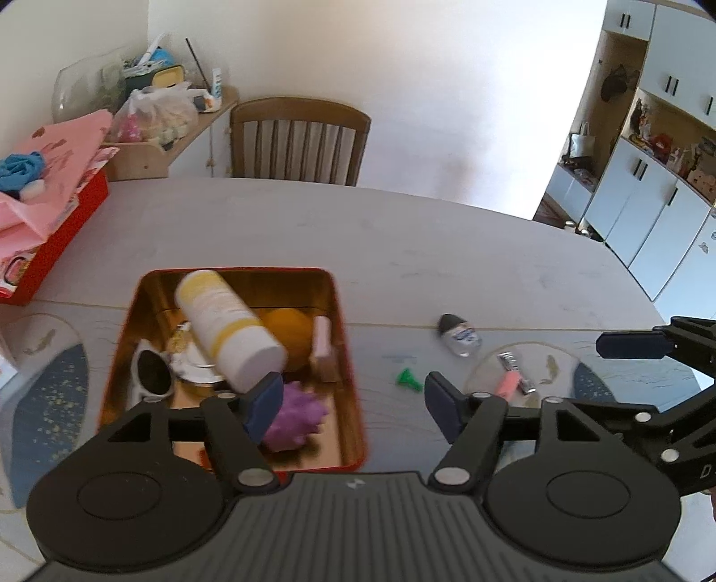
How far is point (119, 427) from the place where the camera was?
0.070m

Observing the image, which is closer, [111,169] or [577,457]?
[577,457]

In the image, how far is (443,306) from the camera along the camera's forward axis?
1.268 ft

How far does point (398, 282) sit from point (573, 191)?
2.806 m

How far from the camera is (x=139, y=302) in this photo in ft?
0.831

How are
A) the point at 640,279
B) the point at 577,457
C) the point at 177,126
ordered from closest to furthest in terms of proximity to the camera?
the point at 577,457 → the point at 177,126 → the point at 640,279

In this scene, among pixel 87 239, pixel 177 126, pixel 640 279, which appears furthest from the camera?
pixel 640 279

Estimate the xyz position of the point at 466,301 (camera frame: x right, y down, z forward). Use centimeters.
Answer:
(14.1, 0.3, 40.0)

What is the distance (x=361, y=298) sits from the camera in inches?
14.79

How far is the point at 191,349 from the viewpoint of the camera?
10.05 inches

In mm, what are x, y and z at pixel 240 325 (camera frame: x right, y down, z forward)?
(-78, 18, 221)

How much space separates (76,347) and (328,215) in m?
0.382

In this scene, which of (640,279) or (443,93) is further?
(640,279)

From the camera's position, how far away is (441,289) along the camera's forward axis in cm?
40.7

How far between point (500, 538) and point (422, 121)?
123.1 cm

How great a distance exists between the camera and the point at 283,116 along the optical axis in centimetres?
94.0

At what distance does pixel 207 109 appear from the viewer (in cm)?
74.4

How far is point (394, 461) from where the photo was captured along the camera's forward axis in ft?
0.813

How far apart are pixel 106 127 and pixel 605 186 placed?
288.9 cm

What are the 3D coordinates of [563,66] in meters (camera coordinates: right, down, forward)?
(0.799, -0.882, 0.851)

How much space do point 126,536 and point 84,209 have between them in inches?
21.81

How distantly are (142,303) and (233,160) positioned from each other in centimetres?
90.4

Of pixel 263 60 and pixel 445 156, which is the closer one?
pixel 263 60
